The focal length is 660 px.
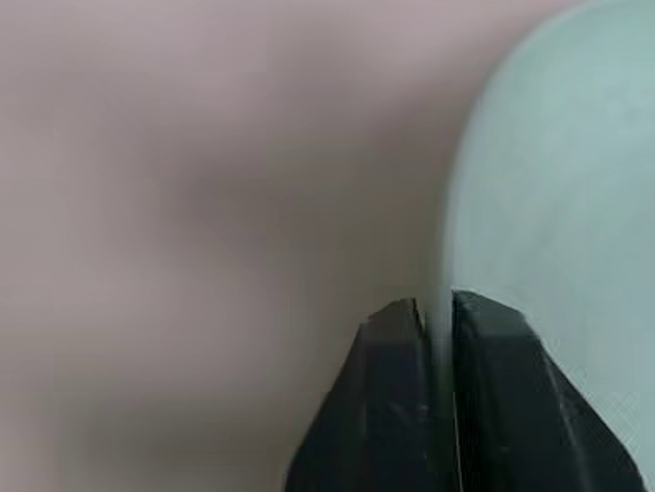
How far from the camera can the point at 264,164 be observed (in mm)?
144

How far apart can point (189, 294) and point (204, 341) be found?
0.01 meters

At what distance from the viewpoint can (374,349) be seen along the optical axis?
0.08 m

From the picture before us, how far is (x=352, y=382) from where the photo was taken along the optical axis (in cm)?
7.3

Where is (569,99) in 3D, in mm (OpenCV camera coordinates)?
(52, -31, 138)

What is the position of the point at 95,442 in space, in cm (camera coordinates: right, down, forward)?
(-3.8, 3.3, 11.0)

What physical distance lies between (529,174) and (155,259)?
0.248ft

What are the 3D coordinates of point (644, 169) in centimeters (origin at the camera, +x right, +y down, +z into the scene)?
(7.0, -1.7, 14.1)

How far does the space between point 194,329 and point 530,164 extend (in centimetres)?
7.3

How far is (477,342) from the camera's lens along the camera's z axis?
0.248 ft

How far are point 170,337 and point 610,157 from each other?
0.10 m

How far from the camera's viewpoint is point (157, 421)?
113mm

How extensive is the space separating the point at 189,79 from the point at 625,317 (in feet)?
0.35

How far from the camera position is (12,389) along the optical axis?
0.376 ft

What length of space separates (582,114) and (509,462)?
0.10 meters

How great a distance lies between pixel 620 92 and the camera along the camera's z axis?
14.3cm

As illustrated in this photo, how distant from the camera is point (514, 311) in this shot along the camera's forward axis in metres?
0.09

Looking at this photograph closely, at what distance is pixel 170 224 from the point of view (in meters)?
0.14
